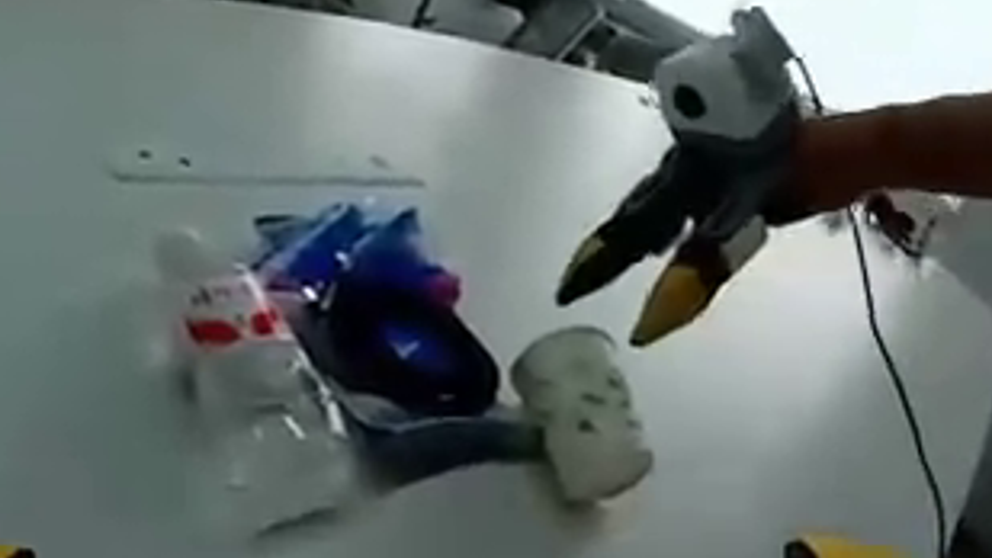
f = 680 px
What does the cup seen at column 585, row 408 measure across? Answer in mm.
57 millimetres.
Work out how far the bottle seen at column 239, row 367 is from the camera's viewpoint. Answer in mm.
290 millimetres.
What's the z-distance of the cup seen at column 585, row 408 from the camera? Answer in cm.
34.4 centimetres.
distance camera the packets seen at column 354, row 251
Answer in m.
0.419 metres.
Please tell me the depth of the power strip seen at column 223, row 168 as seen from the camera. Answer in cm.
54.0 centimetres.
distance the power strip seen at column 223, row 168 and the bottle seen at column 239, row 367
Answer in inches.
11.4 inches.
